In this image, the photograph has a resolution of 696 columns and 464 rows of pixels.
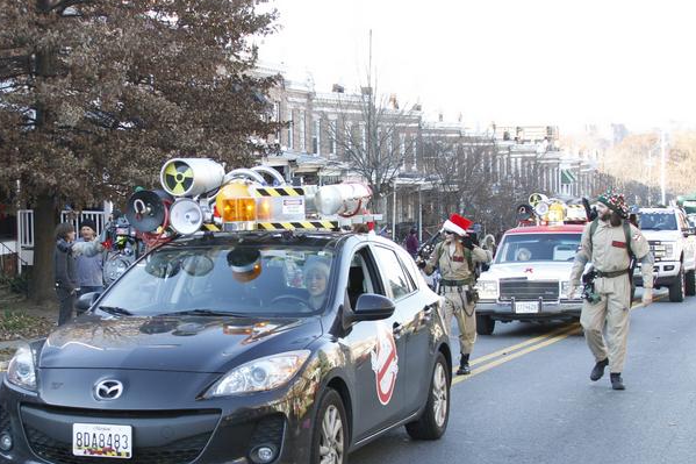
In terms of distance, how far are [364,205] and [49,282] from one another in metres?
14.3

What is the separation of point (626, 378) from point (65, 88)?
36.3ft

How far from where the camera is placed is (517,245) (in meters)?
19.1

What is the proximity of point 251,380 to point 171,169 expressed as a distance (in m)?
3.04

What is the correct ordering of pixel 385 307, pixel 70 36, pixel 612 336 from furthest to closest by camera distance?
pixel 70 36 > pixel 612 336 > pixel 385 307

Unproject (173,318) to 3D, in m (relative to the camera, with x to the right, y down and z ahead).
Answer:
(-1.06, 0.52, 6.94)

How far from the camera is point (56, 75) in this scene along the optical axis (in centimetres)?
2083

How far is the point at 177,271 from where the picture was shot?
756 cm

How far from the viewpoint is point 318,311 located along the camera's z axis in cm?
697

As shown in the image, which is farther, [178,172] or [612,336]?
[612,336]

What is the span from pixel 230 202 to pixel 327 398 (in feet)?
7.91

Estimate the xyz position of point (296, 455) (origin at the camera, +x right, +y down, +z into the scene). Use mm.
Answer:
(-271, 1190, 6078)

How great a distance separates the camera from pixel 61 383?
606 cm

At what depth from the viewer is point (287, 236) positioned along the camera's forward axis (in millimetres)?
7837

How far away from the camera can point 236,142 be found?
875 inches

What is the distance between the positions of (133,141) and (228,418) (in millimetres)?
15381

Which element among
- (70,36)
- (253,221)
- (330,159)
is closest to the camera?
(253,221)

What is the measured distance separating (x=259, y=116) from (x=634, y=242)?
43.8 ft

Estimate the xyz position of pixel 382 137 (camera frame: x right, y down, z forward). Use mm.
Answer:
(1096, -2996, 36944)

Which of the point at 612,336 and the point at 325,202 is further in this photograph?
the point at 612,336

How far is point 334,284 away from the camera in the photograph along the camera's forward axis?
7.21m

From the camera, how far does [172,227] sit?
849cm

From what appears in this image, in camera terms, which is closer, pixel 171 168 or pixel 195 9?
pixel 171 168
